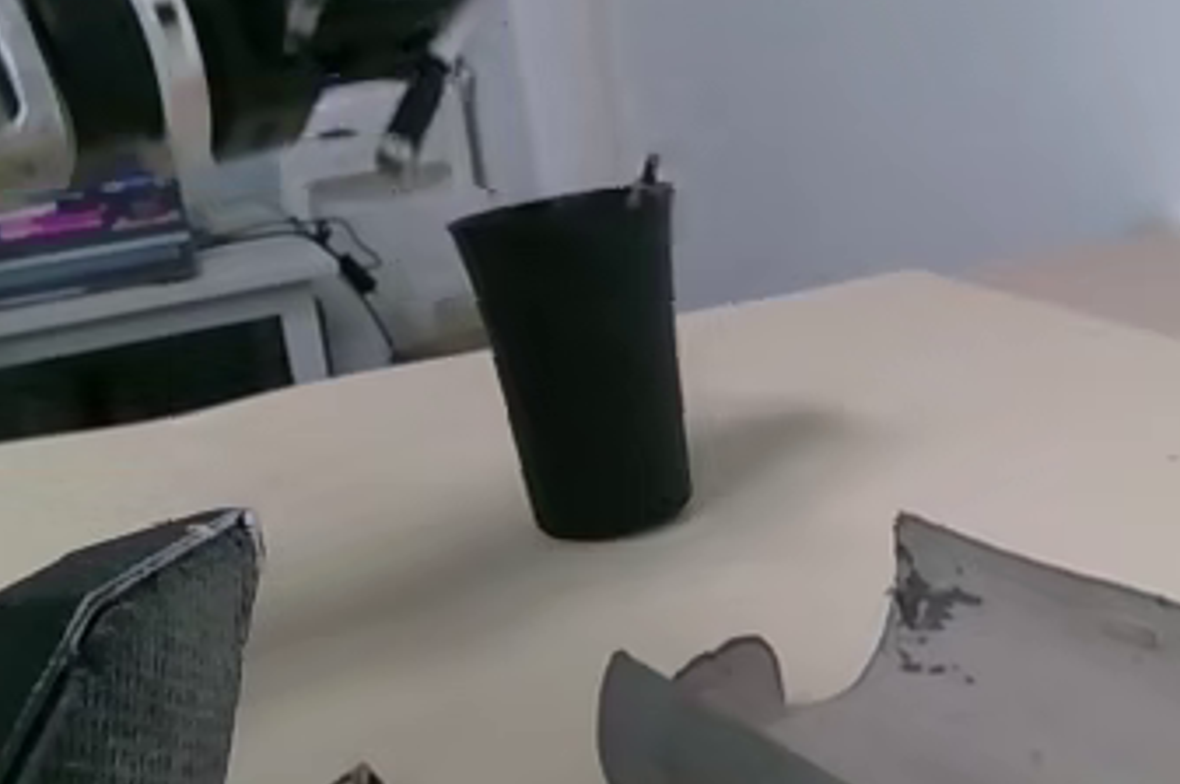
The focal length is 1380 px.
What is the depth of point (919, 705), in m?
0.35
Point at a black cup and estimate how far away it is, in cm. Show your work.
Position in the image: (607, 313)
Endpoints: (503, 384), (678, 351)
Size in pixels = √((678 - 503)² + (384 - 351)²) = 178 px
Real size ≈ 6.3 cm
Depth = focal length · real size / size in pixels = 1380 · 6.3 / 178 = 48.8 cm
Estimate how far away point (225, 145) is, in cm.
37.8
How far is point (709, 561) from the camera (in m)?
0.47
